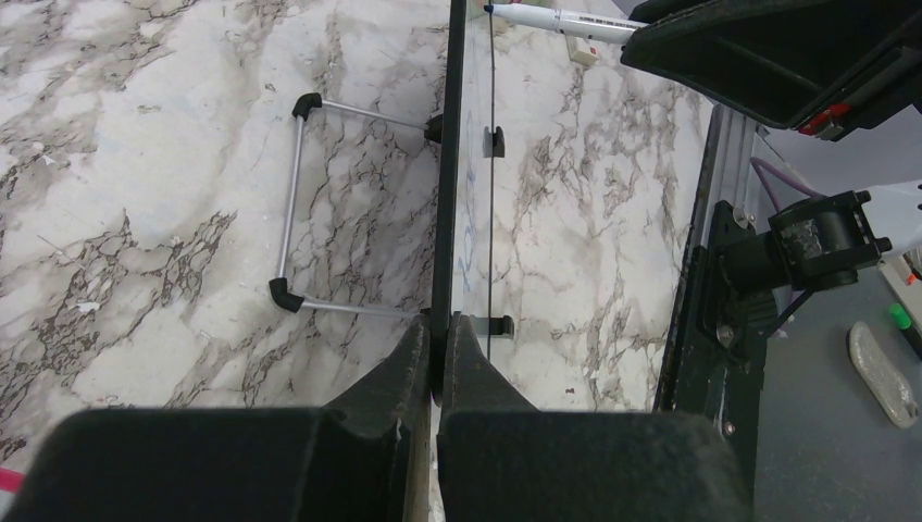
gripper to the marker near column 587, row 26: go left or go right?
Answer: right
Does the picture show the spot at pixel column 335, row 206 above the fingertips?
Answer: yes
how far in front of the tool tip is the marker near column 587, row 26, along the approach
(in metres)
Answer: 0.132
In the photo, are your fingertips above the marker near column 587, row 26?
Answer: no
